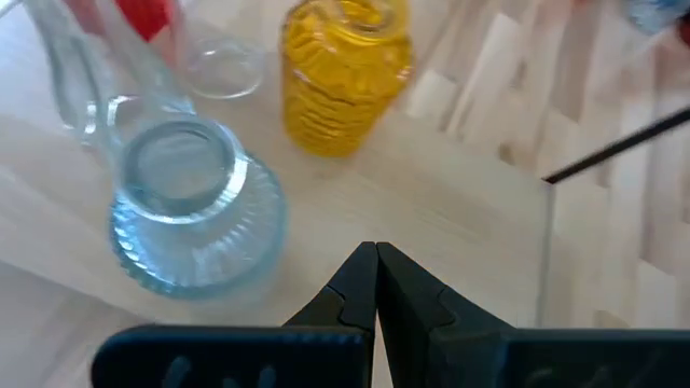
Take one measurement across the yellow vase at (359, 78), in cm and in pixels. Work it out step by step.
True size: about 6.8 cm
Edges: (284, 78), (409, 78)
Apparent size = 409 - 284 = 125 px
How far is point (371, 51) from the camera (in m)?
0.16
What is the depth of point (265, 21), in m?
0.33
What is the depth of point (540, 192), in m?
0.27
